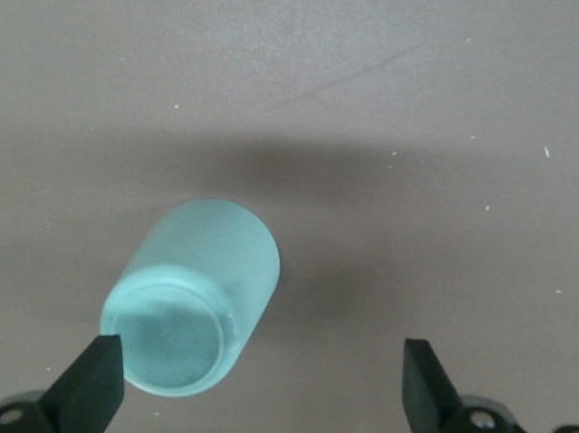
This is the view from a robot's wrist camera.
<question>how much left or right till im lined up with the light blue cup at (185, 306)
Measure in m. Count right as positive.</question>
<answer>-0.032</answer>
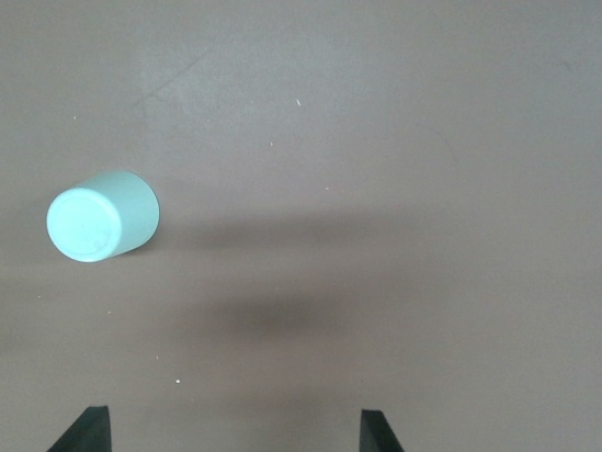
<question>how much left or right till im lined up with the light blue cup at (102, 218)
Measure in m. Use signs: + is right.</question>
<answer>-0.109</answer>
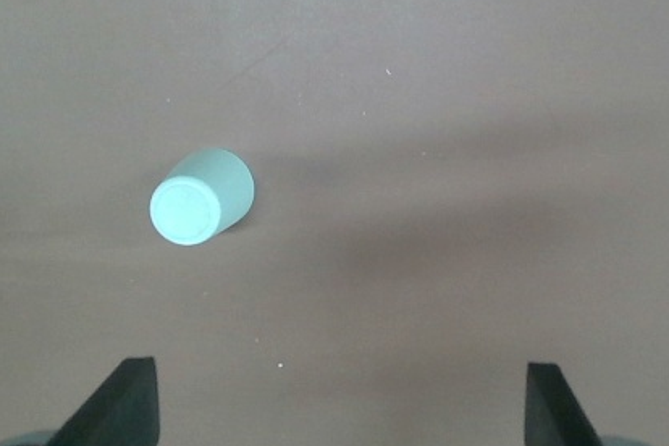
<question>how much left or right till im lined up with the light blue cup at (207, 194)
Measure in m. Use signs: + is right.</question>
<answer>-0.128</answer>
